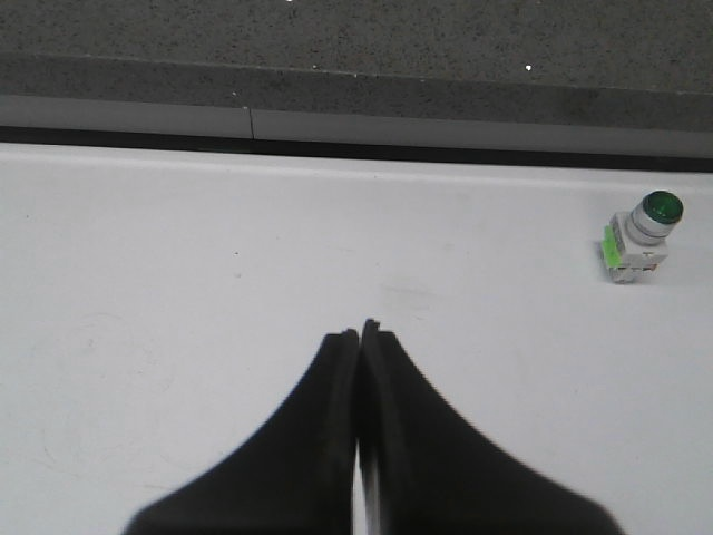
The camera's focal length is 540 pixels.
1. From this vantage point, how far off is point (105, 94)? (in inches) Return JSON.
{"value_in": 15.9}
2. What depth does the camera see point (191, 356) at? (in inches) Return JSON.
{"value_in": 14.6}
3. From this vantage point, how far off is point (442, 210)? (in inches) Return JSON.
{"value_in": 17.7}
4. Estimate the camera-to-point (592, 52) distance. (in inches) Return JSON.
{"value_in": 16.4}
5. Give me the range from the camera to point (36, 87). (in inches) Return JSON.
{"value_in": 15.7}
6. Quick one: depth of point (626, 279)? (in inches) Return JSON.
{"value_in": 16.4}
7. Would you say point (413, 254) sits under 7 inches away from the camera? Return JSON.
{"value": false}
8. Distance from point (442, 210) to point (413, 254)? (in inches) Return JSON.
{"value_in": 2.0}
